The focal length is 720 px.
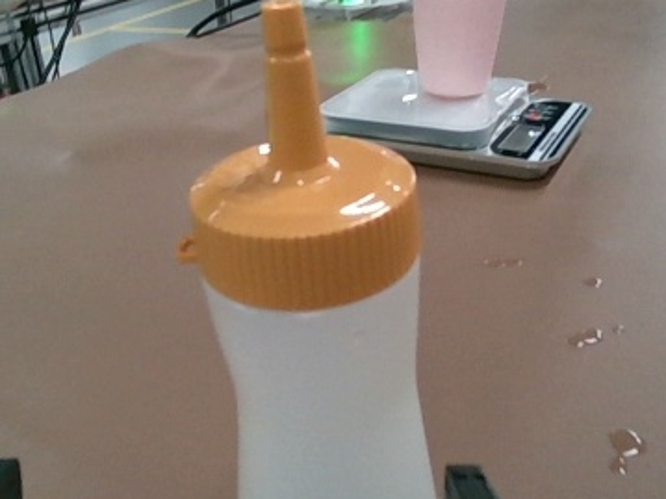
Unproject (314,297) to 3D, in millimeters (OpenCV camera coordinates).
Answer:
(-4, 10, 148)

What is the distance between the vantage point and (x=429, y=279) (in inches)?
16.71

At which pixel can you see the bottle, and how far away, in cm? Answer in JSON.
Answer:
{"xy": [320, 399], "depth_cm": 16.4}

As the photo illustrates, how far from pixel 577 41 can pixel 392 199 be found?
32.70 inches

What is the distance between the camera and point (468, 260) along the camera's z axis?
44.2cm

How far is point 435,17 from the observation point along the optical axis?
0.56 metres

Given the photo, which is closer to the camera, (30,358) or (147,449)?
(147,449)

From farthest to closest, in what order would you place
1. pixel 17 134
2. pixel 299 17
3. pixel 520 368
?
1. pixel 17 134
2. pixel 520 368
3. pixel 299 17

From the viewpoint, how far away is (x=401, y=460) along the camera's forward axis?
0.19 m

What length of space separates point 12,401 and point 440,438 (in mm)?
205

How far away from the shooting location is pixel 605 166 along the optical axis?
554 mm

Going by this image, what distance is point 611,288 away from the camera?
40.8cm

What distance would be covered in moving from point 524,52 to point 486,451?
65.9 cm

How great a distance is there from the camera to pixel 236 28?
1.07 metres

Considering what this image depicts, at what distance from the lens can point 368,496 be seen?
0.609 feet

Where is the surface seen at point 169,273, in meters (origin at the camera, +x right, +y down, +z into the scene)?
(-0.102, 0.015, 0.445)

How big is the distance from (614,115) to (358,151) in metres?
0.55
